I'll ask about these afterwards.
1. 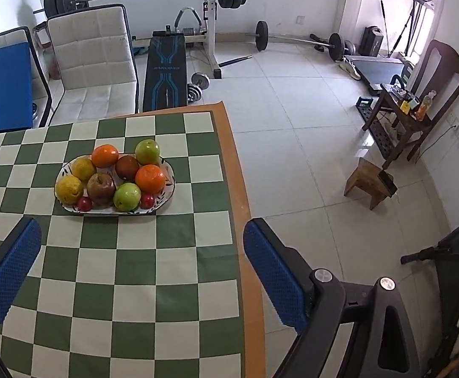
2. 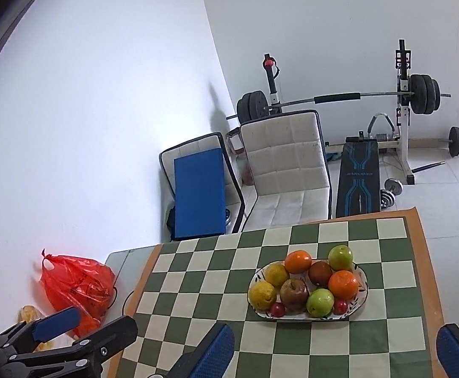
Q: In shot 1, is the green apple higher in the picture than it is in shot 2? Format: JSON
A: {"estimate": "yes"}
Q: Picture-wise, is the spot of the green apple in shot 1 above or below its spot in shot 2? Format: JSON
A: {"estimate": "above"}
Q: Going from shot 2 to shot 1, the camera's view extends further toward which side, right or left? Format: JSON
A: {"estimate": "right"}
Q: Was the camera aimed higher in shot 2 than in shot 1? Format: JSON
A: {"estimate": "yes"}
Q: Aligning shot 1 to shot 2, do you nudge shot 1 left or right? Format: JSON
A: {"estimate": "right"}
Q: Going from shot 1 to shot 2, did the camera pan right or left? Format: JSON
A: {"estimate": "left"}
